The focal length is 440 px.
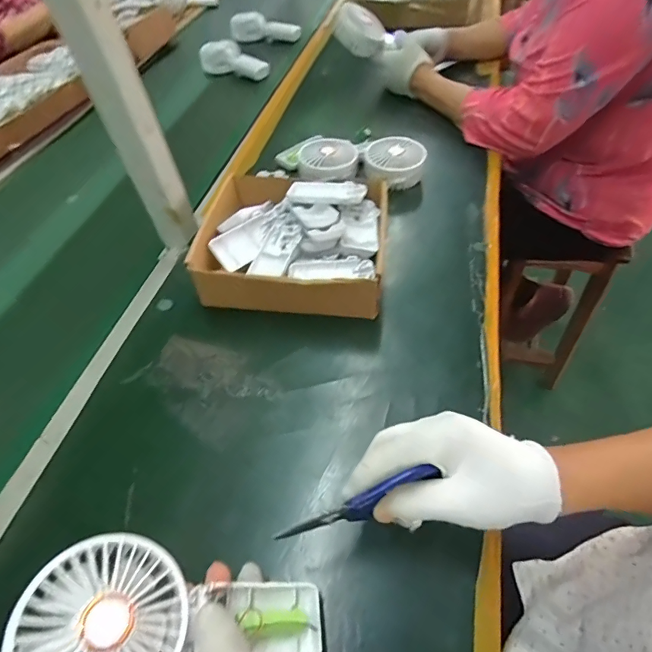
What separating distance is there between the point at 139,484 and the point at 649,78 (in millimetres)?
783

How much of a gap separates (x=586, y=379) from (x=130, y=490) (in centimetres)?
118.7

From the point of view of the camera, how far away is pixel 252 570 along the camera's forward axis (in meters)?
0.319

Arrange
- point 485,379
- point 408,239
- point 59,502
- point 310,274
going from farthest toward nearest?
1. point 408,239
2. point 310,274
3. point 485,379
4. point 59,502

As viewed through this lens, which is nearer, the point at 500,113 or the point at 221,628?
the point at 221,628

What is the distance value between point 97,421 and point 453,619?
364 mm

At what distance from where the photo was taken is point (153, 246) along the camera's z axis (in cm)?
67.3

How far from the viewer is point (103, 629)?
0.232 meters

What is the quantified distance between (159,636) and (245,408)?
21.2 centimetres

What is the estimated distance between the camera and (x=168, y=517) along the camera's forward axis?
37.3 cm

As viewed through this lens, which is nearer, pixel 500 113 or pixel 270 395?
pixel 270 395

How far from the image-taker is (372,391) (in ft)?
1.469

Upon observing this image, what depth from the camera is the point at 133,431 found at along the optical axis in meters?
0.426

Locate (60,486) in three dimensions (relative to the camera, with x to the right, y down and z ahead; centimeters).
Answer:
(-23.4, 14.1, 38.4)

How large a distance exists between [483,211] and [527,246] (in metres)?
0.293

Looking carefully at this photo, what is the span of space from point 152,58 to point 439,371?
3.562 feet

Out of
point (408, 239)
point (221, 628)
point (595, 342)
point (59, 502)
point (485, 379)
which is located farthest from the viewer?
point (595, 342)

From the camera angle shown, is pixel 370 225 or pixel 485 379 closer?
pixel 485 379

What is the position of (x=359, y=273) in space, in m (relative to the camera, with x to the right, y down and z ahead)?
(0.038, -0.059, 0.491)

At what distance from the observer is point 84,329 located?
67.7 cm

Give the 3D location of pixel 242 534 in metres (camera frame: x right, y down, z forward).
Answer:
(-0.070, 0.174, 0.366)

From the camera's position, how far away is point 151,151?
48.9 cm

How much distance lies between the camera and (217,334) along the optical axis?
0.494m
